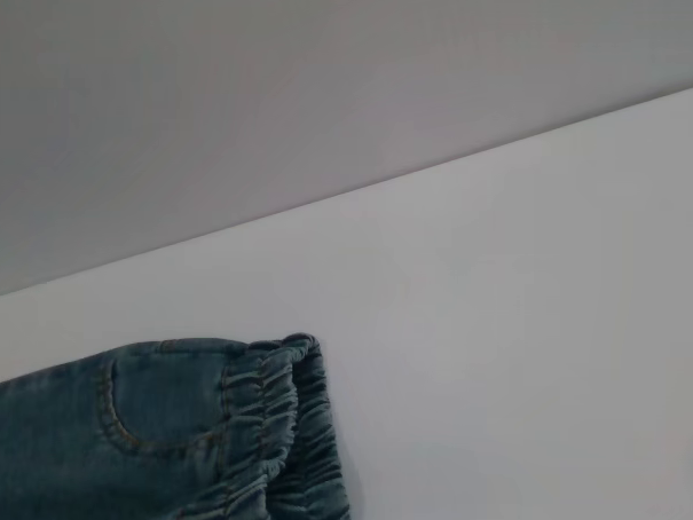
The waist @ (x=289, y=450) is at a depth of 32 cm.
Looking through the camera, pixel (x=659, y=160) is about 40 cm away.
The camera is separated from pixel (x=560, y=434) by 31 cm.
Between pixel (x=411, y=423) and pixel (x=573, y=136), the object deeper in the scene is pixel (x=573, y=136).
